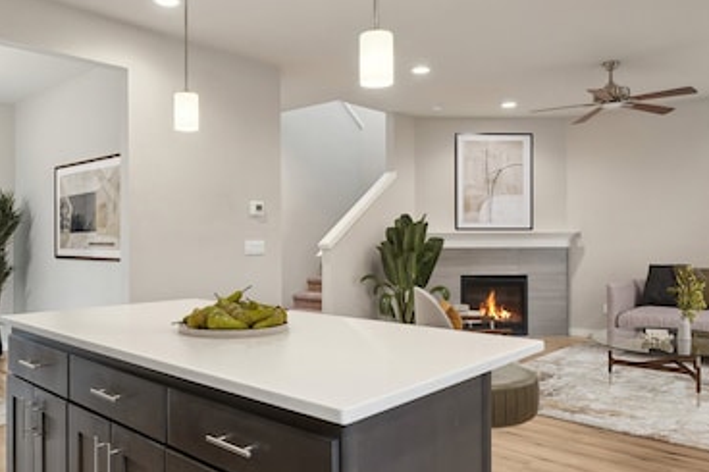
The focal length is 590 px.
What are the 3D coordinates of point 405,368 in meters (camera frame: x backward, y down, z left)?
(-1.41, 0.32, -0.12)

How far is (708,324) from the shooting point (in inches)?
216

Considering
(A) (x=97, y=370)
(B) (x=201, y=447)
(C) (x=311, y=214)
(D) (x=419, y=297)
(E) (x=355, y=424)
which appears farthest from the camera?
(C) (x=311, y=214)

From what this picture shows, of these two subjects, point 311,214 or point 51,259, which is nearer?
point 51,259

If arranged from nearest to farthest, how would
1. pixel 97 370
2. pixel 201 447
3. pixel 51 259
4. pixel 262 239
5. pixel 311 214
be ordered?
pixel 201 447 < pixel 97 370 < pixel 262 239 < pixel 51 259 < pixel 311 214

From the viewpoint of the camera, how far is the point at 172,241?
3.99 m

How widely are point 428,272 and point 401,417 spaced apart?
5.17m

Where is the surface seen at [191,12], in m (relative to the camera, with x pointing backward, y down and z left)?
(-3.66, -1.39, 1.02)

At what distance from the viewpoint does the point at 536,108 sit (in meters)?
6.86

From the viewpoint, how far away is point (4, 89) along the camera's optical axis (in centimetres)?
560

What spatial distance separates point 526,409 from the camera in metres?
2.38

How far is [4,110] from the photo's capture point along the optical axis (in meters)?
6.17

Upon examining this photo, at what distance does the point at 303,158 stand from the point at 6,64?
3.45 meters

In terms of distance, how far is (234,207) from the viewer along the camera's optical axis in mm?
4423

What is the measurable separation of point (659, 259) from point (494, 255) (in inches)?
69.8

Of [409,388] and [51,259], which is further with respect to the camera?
[51,259]

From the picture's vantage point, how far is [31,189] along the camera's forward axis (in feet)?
19.4

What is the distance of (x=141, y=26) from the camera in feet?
12.6

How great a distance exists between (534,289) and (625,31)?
144 inches

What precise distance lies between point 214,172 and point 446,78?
238 cm

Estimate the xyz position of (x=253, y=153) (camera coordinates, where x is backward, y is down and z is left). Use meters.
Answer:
(-4.58, -0.64, 0.79)

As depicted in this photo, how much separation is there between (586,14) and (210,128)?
2632mm

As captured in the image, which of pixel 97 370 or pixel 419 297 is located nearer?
pixel 97 370
